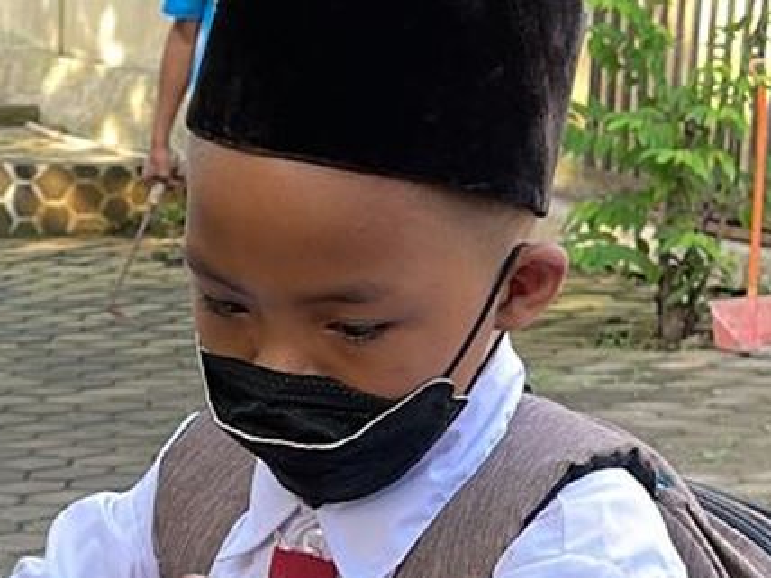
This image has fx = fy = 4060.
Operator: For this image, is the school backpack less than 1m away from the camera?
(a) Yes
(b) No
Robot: (b)
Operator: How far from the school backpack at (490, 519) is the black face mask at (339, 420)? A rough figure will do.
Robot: 0.1m
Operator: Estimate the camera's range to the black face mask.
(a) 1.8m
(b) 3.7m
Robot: (a)
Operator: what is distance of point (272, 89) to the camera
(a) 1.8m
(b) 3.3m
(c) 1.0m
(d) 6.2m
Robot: (a)
